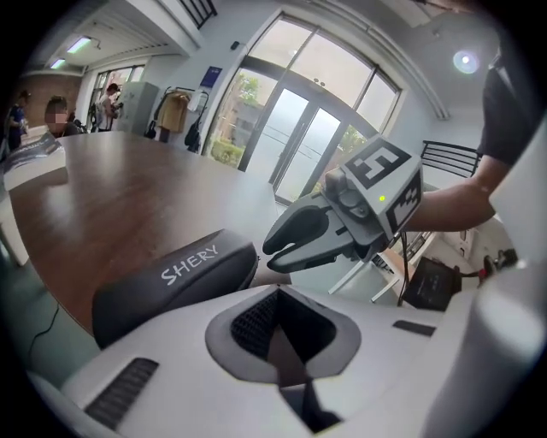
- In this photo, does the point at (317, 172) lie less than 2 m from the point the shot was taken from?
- No.
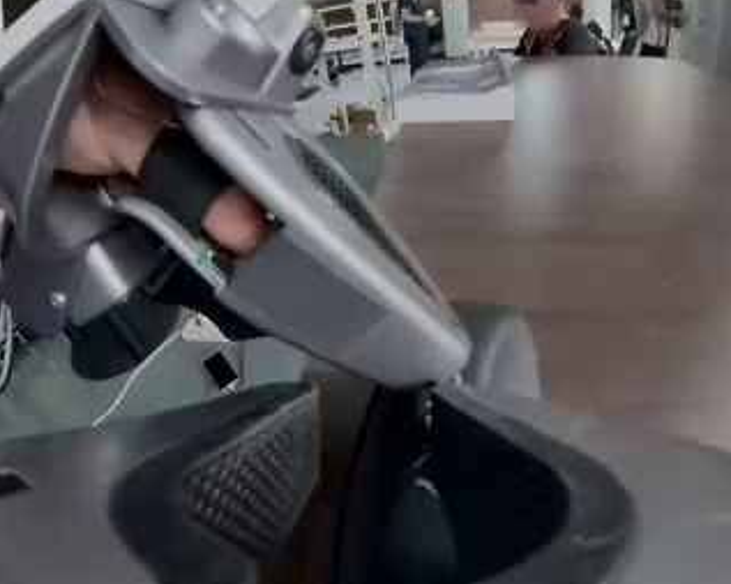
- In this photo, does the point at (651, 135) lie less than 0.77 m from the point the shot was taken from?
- Yes.
